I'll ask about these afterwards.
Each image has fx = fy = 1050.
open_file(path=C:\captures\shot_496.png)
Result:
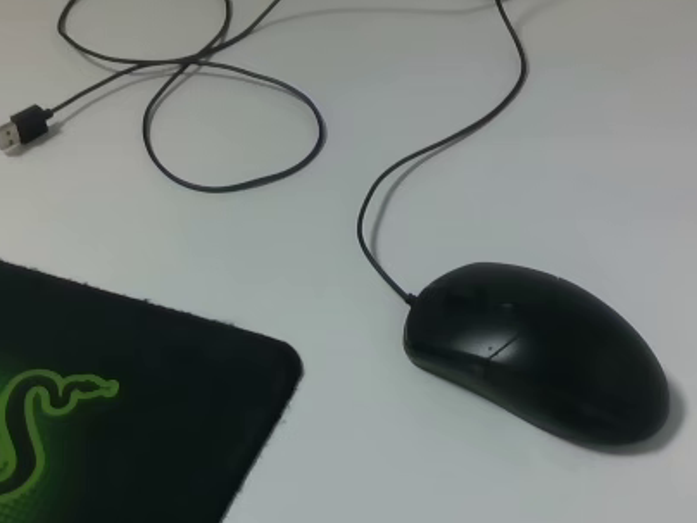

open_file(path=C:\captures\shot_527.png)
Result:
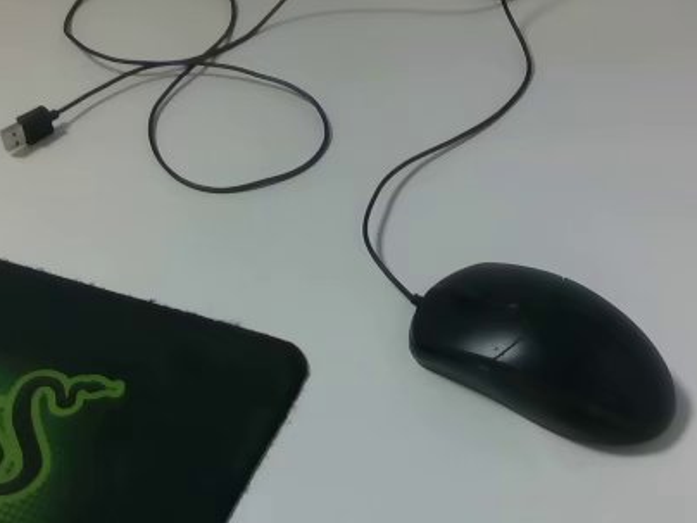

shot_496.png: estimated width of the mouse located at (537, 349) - 6 centimeters
